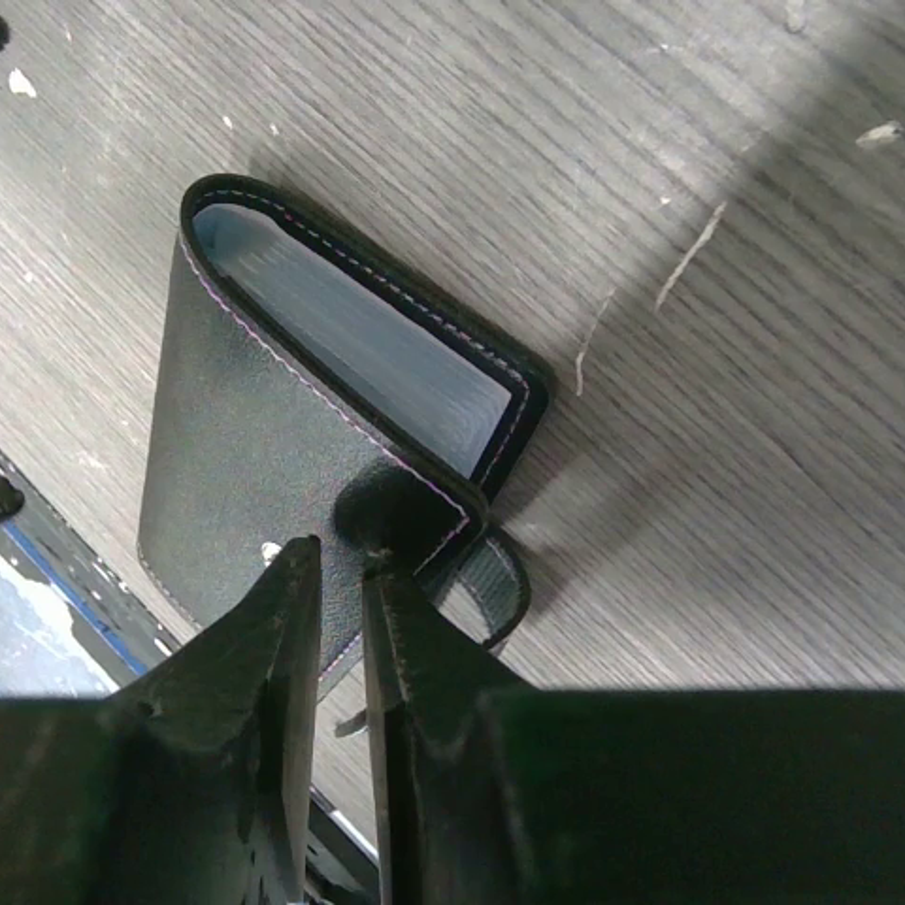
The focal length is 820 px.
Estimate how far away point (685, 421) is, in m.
0.119
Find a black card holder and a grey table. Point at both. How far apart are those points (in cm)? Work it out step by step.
Black card holder: at (257, 442), depth ~ 15.2 cm
Grey table: at (792, 378), depth ~ 10.5 cm
Difference in the image plane ~ 7.5 cm
Depth difference = 15.2 - 10.5 = 4.7 cm
Distance = sqrt(difference in the image plane**2 + depth difference**2) = sqrt(7.5**2 + 4.7**2) = 8.9 cm
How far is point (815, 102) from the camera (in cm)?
8.6
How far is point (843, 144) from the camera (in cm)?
8.7
